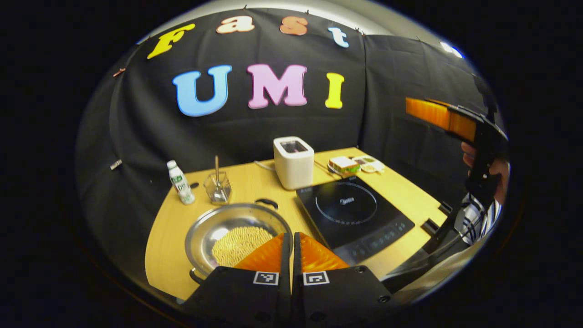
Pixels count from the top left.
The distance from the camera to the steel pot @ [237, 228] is 39.7 centimetres.
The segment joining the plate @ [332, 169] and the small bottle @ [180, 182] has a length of 68.8 centimetres.
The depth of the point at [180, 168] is 70.9 centimetres.
